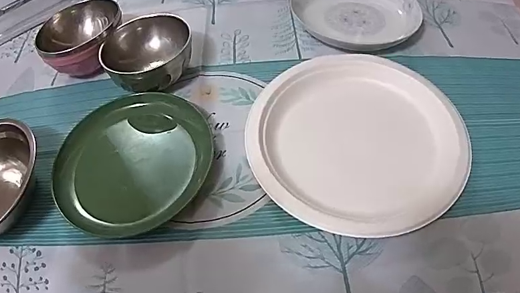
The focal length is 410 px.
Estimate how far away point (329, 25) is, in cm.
51.6
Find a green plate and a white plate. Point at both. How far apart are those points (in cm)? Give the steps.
Green plate: pixel (132, 165), depth ≈ 39.0 cm
White plate: pixel (354, 144), depth ≈ 40.8 cm
Difference in the image plane ≈ 22.6 cm
Depth difference = 40.8 − 39.0 = 1.8 cm
Total distance = √(difference in the image plane² + depth difference²) = √(22.6² + 1.8²) = 22.7 cm
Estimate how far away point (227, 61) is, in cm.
47.9
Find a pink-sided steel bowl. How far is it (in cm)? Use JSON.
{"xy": [57, 50], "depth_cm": 43.9}
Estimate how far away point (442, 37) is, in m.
0.516
